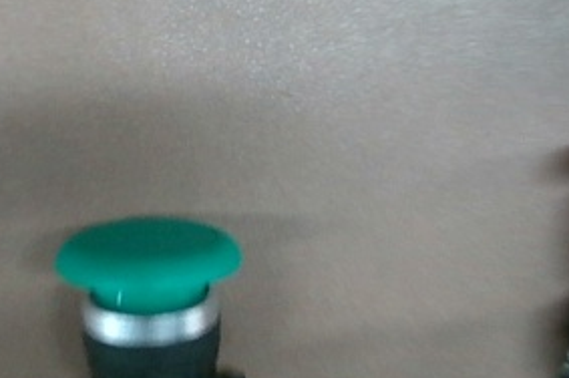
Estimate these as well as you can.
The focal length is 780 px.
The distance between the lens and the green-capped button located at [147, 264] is 15.5cm.
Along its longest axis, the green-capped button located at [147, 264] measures 3.7cm.
